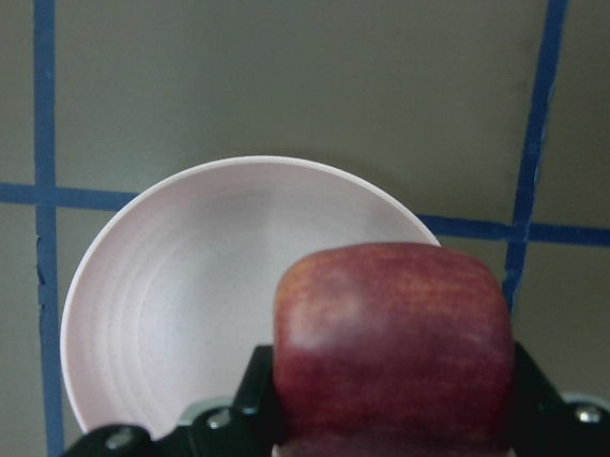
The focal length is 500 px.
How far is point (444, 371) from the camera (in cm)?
13.5
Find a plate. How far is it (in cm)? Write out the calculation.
Position in the image: (169, 304)
Edges: (65, 383), (349, 174)
Span in the image = √((349 − 65)² + (383 − 174)²) = 353 px
Real span ≈ 16.9 cm
Depth = focal length × real span / span in the image = 500 × 16.9 / 353 = 23.9 cm
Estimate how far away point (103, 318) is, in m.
0.246
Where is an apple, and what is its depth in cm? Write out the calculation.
Position in the image: (393, 343)
Edges: (273, 369), (513, 369)
Span in the image = 513 − 273 = 240 px
Real span ≈ 6.6 cm
Depth = focal length × real span / span in the image = 500 × 6.6 / 240 = 13.8 cm
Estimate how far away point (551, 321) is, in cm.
26.7
